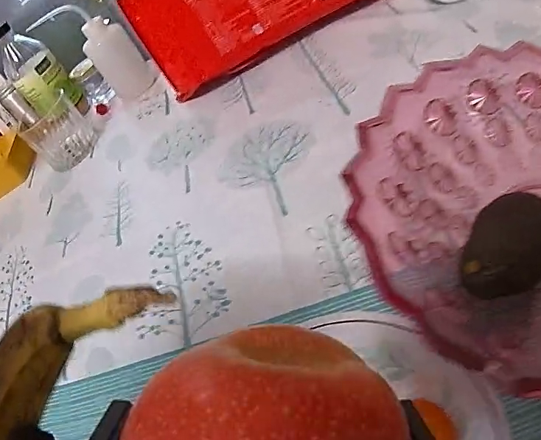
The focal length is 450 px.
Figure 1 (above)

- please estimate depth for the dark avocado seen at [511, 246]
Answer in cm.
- about 22.5 centimeters
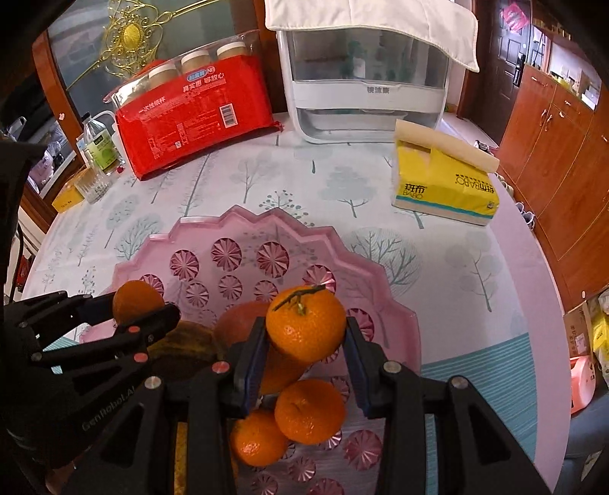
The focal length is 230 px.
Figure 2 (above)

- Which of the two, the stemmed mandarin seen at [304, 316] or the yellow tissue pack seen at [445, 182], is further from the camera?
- the yellow tissue pack
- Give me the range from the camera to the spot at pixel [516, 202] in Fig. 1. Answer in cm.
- about 23.8 centimeters
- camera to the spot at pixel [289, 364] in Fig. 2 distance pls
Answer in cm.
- about 13.4 centimeters
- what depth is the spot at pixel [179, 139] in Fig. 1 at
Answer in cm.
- about 49.6 centimeters
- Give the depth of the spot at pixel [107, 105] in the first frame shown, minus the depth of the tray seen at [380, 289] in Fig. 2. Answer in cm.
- 48.1 centimeters
